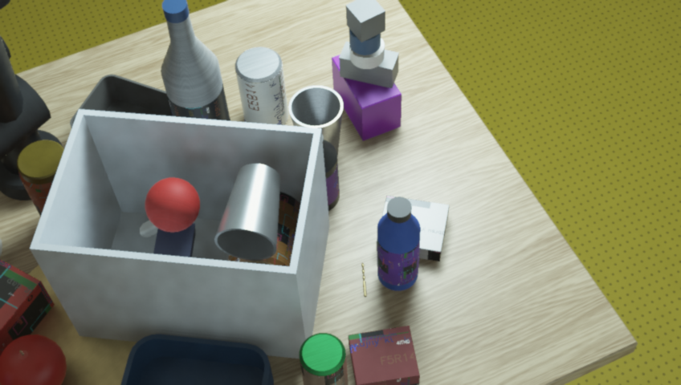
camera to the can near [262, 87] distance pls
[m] 1.37 m
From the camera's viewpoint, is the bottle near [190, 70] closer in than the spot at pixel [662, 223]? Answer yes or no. Yes
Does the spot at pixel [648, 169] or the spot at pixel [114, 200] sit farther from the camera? The spot at pixel [648, 169]
